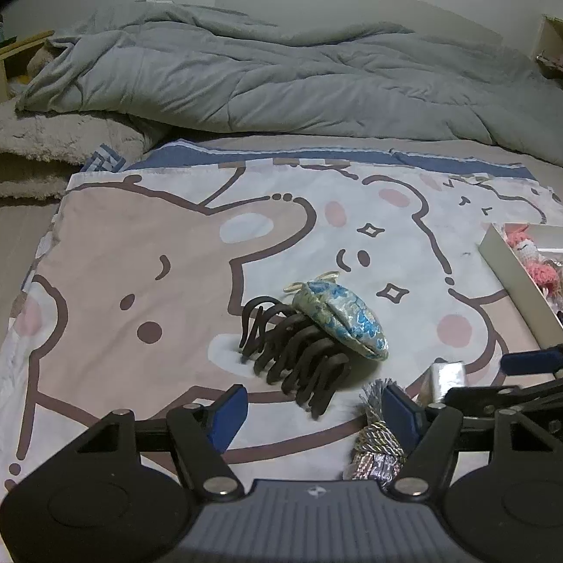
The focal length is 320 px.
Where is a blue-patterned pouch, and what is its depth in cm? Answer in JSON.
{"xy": [329, 303], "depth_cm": 22.3}
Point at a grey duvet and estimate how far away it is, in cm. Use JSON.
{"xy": [207, 69], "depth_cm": 44.3}
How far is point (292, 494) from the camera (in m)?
0.059
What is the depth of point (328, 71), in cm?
58.4
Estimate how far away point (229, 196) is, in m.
0.394
